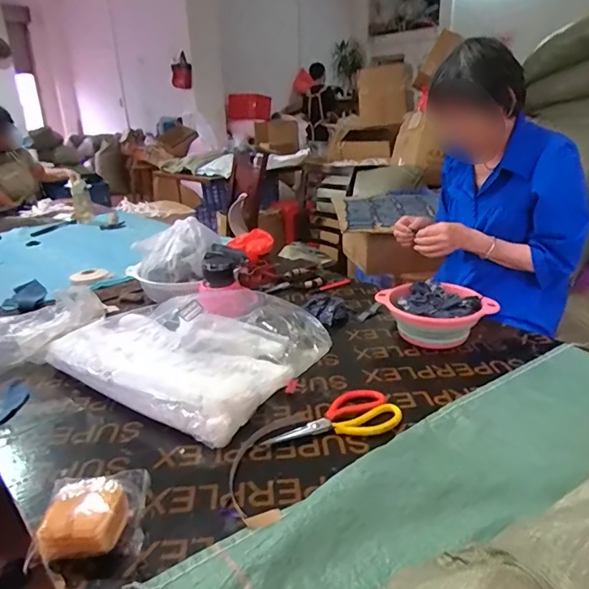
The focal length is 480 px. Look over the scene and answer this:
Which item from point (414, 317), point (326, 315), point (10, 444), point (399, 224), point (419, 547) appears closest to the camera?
point (419, 547)

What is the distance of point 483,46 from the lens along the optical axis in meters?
0.989

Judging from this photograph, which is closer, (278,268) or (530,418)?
(530,418)

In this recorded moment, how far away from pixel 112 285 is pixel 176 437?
72.2 centimetres

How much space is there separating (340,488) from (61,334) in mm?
611

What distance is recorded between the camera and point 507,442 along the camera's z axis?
2.166 ft

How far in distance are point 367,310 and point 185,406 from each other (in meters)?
0.528

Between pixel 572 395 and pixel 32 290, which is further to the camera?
pixel 32 290

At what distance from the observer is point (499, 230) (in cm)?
112.3

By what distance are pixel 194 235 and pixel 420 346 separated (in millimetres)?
561

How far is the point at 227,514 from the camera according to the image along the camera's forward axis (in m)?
0.558

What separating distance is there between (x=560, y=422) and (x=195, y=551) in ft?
1.739

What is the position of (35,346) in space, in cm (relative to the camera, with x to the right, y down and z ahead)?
(-46.5, 9.2, 86.0)

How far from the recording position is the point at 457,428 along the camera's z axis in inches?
27.21

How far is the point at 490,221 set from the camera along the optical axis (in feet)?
3.716

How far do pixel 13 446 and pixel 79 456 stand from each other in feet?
0.331

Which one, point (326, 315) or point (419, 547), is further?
point (326, 315)

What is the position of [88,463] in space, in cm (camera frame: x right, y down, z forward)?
(-27.6, 22.6, 64.0)

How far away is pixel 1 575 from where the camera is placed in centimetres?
125.3

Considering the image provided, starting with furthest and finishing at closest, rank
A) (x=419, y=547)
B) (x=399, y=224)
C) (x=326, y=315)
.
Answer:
(x=399, y=224) > (x=326, y=315) > (x=419, y=547)

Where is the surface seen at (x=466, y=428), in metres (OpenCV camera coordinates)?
(0.248, 0.193, 0.689)

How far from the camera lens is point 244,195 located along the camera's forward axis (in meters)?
2.485

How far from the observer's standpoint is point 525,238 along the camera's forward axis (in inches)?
43.29
